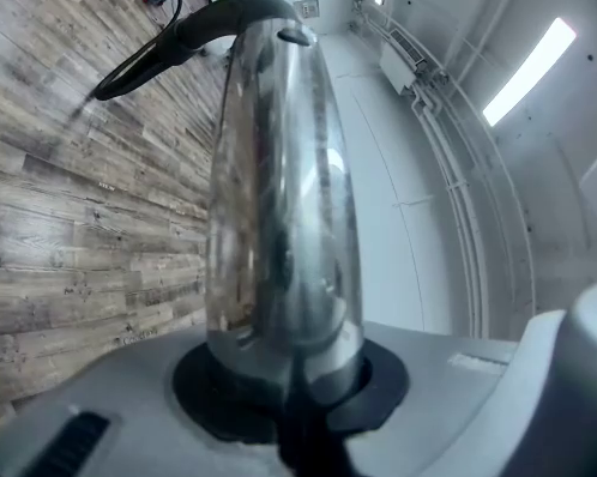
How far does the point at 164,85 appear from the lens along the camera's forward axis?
913 millimetres

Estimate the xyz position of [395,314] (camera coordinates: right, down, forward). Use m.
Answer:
(1.281, 1.016, 2.219)

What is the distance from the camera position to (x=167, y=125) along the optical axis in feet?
3.225

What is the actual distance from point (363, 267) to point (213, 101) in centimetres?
296.2

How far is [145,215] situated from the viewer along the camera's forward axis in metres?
0.787

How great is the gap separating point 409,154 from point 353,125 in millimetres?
984

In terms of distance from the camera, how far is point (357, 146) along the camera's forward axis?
97.80 inches

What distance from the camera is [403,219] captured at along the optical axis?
7.645 ft

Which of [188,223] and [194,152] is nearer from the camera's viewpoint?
[188,223]

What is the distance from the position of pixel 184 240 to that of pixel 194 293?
37.5 centimetres

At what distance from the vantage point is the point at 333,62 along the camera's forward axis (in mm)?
2688

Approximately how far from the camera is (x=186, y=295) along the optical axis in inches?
40.39

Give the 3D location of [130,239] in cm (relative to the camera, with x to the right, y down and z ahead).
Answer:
(-81.1, 2.0, 67.0)

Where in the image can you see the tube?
[281, 183]

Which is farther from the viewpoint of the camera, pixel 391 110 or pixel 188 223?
pixel 391 110

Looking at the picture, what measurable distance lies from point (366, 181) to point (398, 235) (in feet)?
2.822

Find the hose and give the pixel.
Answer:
[149,56]

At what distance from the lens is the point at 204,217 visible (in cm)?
140.8
